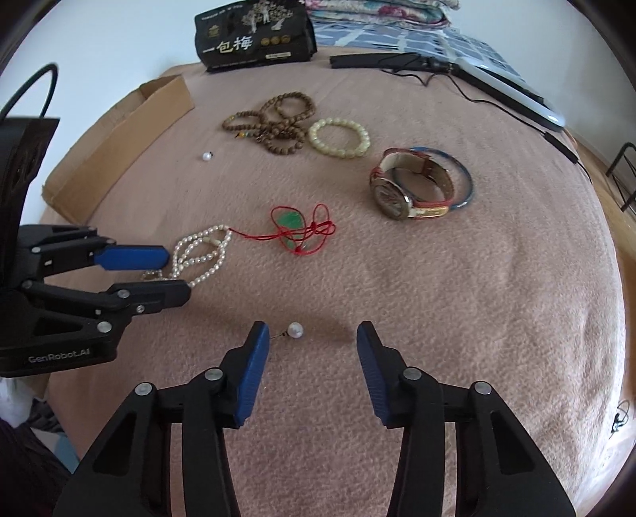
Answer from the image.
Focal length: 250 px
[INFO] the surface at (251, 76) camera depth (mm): 314
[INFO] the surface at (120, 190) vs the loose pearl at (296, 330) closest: loose pearl at (296, 330)
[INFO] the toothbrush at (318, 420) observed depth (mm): No toothbrush in view
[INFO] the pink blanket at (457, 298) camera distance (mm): 128
